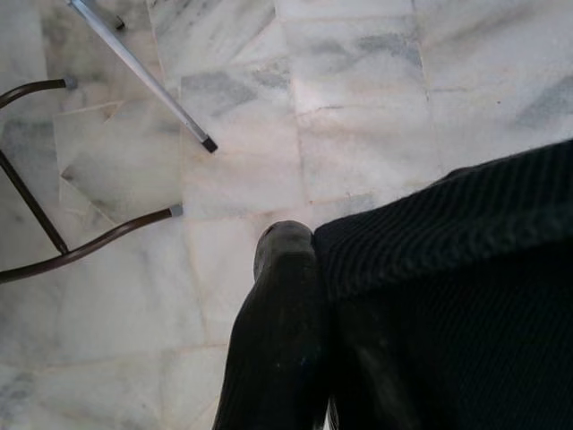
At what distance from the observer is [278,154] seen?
0.75 m

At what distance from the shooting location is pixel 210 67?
0.81 metres

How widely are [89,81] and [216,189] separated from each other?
43.5 cm

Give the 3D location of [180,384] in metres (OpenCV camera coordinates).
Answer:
(-0.224, 0.341, 0.719)

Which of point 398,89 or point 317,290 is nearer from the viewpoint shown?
point 317,290

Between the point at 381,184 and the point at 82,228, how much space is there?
2.165ft

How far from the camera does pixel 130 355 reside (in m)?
0.75

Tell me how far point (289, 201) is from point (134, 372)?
48.0 centimetres

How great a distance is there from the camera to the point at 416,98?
0.73 meters

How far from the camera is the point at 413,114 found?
0.72 meters

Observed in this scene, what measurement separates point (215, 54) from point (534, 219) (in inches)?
33.95

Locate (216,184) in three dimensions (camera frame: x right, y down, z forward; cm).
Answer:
(-16.0, -6.2, 76.2)

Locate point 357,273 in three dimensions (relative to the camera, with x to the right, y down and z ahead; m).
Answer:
(0.011, 0.010, 0.062)

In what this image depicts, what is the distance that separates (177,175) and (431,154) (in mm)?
525

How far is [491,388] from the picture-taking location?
7.4 cm

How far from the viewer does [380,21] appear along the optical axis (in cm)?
77.3

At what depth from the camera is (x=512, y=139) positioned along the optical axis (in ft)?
2.26

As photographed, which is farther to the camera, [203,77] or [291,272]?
[203,77]

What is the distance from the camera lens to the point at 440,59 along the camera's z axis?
2.415 ft

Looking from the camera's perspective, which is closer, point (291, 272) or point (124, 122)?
point (291, 272)

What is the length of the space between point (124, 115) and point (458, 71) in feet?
2.40
